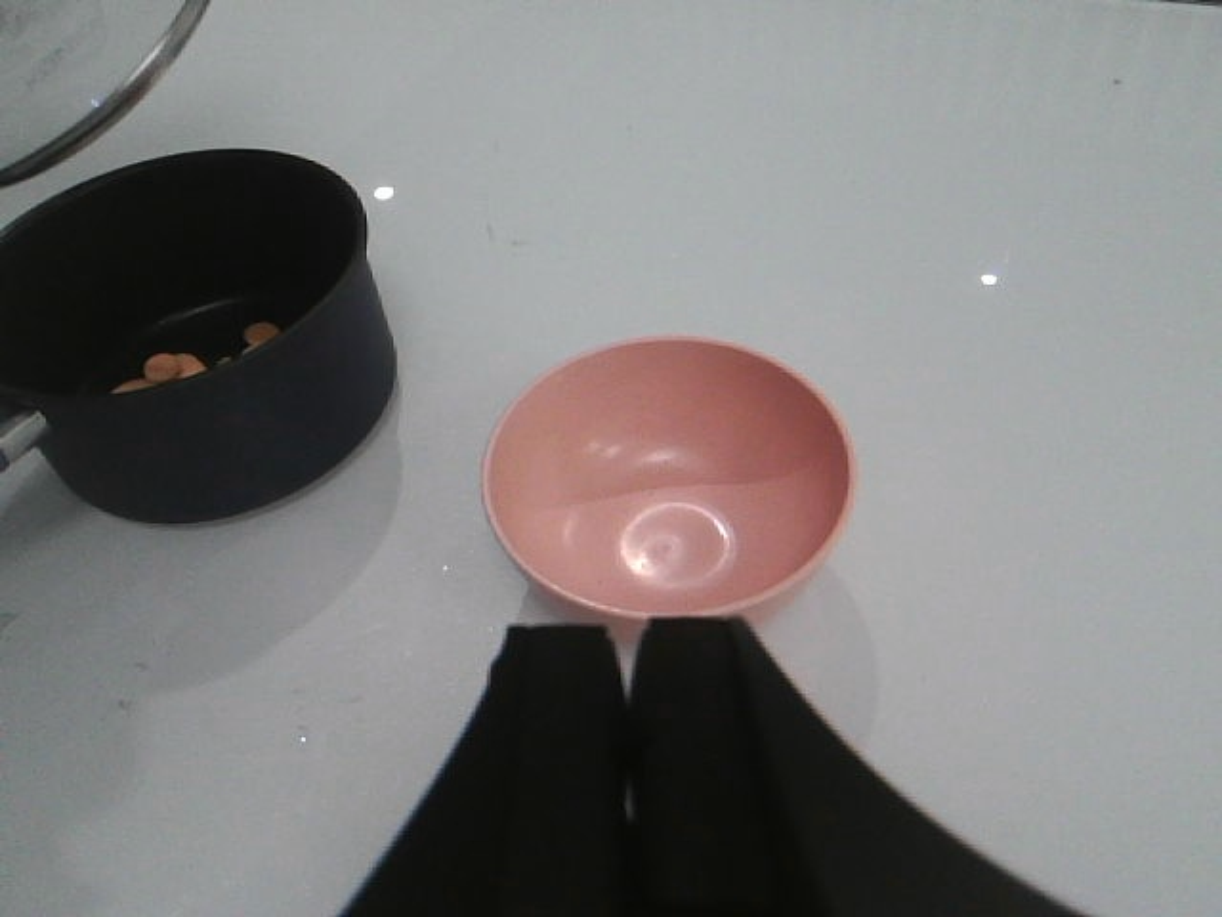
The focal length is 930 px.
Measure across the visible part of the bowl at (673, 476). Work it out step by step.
Physical span ≈ 13.7 cm
Opposite edges: (483, 483), (853, 470)
Span in pixels = √((853 - 483)² + (483 - 470)²) = 370 px
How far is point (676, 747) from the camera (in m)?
0.09
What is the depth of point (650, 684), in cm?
9.7
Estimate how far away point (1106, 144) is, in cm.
57.4
